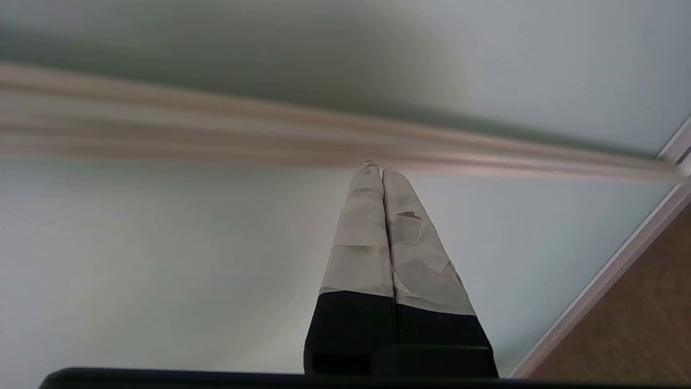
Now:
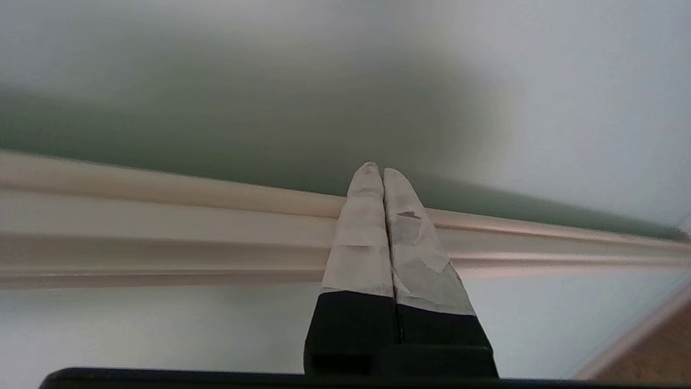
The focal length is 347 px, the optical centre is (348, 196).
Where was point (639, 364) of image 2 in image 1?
[639, 281]
